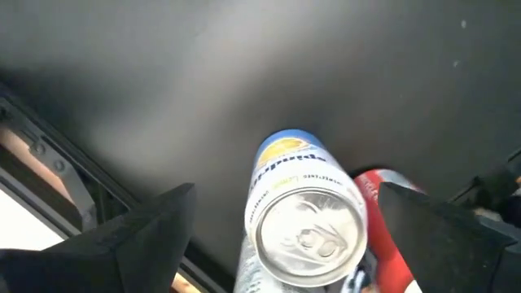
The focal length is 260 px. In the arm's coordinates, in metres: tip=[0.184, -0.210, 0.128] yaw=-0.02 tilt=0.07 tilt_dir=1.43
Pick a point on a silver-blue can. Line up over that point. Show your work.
Silver-blue can: at (303, 224)
Spot straight below the gripper: (283, 175)
Gap right in the picture: about 0.009 m
Gap up in the picture: about -0.020 m
Picture right, in the arm's axes = (cos(yaw), sin(yaw)) = (cos(-0.02), sin(-0.02)) = (1.000, -0.020)
Picture up, in the arm's axes = (-sin(yaw), cos(yaw)) = (0.020, 1.000)
Move = gap right * picture right + gap up * picture up = 0.009 * (1.000, -0.020) + (-0.020) * (0.020, 1.000) = (0.009, -0.020) m
Goal = tip + move = (0.184, -0.210) + (0.009, -0.020) = (0.193, -0.230) m
Length of the move = sqrt(0.009^2 + (-0.020)^2) = 0.022 m
Lined up to begin with (within 0.02 m)? 0.022 >= 0.02, so no
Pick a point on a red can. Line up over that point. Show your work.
Red can: at (374, 221)
Spot straight below the gripper: (283, 175)
Gap right in the picture: about 0.064 m
Gap up in the picture: about -0.046 m
Picture right, in the arm's axes = (cos(yaw), sin(yaw)) = (cos(-0.02), sin(-0.02)) = (1.000, -0.020)
Picture up, in the arm's axes = (-sin(yaw), cos(yaw)) = (0.020, 1.000)
Move = gap right * picture right + gap up * picture up = 0.064 * (1.000, -0.020) + (-0.046) * (0.020, 1.000) = (0.063, -0.047) m
Goal = tip + move = (0.184, -0.210) + (0.063, -0.047) = (0.247, -0.257) m
Length of the move = sqrt(0.063^2 + (-0.047)^2) = 0.079 m
Lined up to begin with (within 0.02 m)? 0.079 >= 0.02, so no
